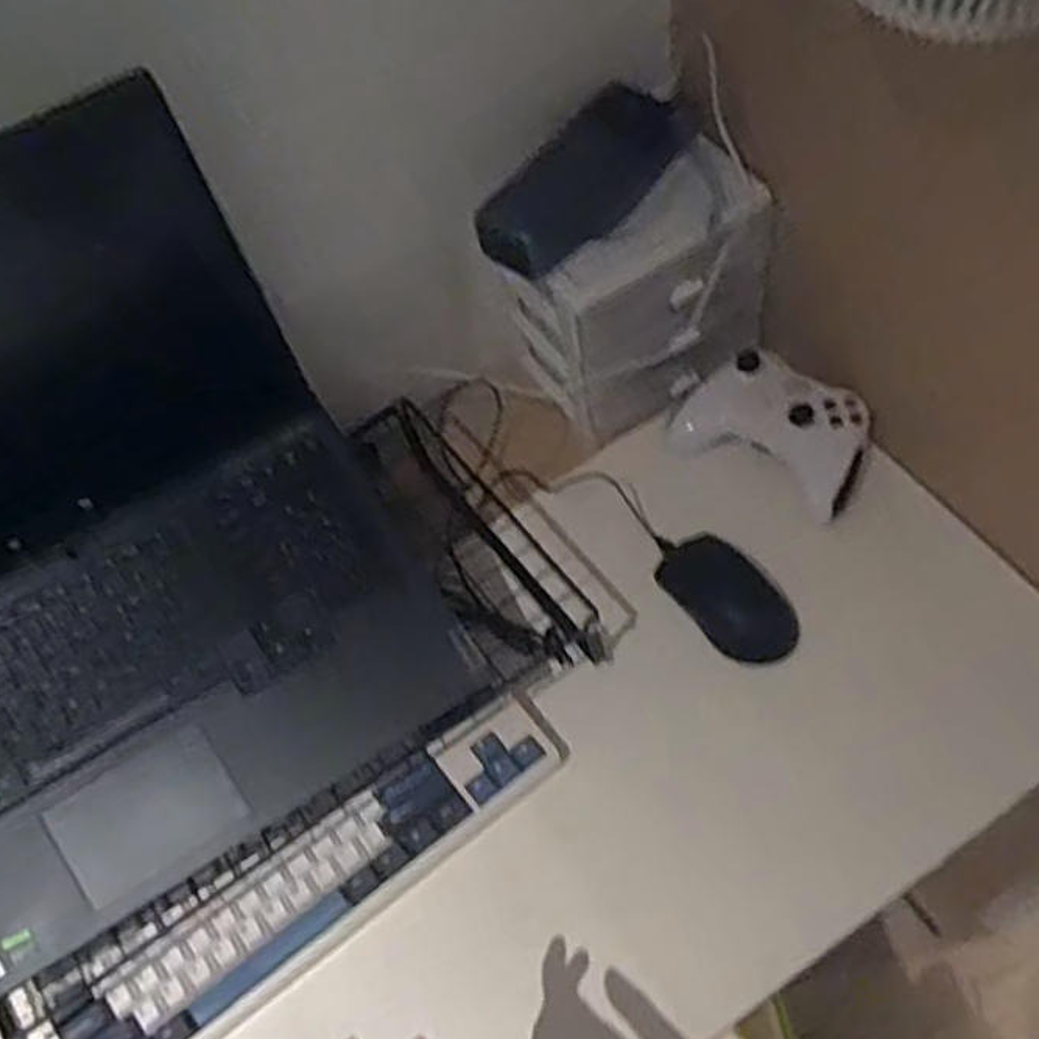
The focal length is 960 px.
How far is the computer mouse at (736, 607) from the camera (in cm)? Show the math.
Edge pixels: (663, 541), (775, 664)
Physical size: about 12.0 cm
Size in pixels = sqrt((775 - 663)^2 + (664 - 541)^2) = 166 px
Depth = focal length * physical size / size in pixels = 960 * 12.0 / 166 = 69.4 cm
